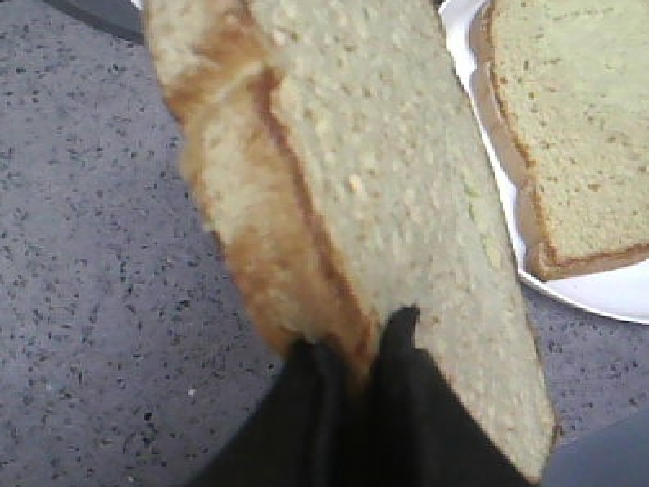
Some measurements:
How much farther away does point <146, 58> sit than point <290, 92> in inches?
8.9
Need the farther of point <220, 328> and point <328, 228> from the camera.
point <220, 328>
Tell me the distance from the viewpoint to point <382, 113>. In inches, please.
5.2
distance from camera to point <395, 59> in inches?
5.6
